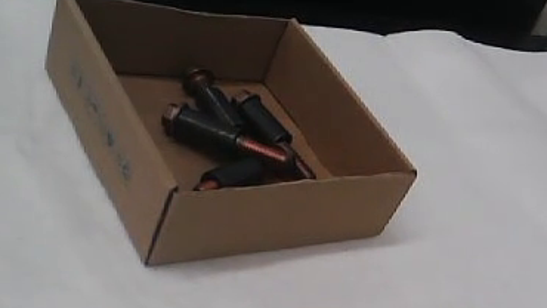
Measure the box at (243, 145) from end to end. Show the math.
Physical span ≈ 18.0 cm
Edge pixels: (72, 123), (412, 167)
Span in pixels = sqrt((412 - 72)^2 + (167 - 123)^2) = 343 px
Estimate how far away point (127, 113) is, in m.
0.334
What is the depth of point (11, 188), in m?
0.339
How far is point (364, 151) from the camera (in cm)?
43.4
